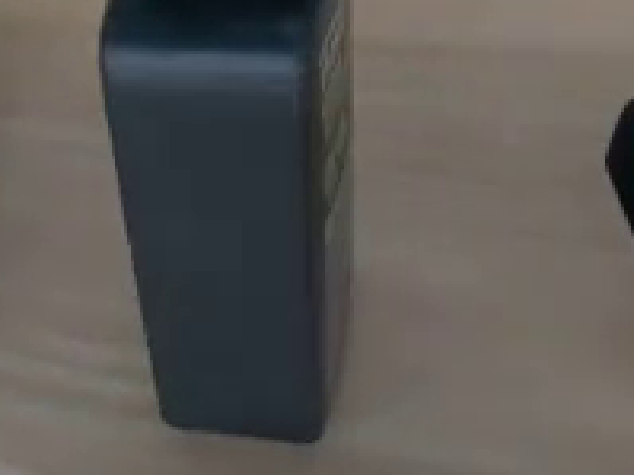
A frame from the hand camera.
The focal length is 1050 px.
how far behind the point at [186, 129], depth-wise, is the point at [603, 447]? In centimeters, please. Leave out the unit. 7
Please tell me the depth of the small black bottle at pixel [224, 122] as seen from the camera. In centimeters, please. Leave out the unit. 17
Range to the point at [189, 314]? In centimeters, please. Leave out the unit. 20
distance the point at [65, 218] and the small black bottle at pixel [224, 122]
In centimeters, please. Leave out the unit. 14
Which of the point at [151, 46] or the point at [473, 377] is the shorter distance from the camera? point at [151, 46]
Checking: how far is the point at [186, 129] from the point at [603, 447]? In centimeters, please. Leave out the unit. 13
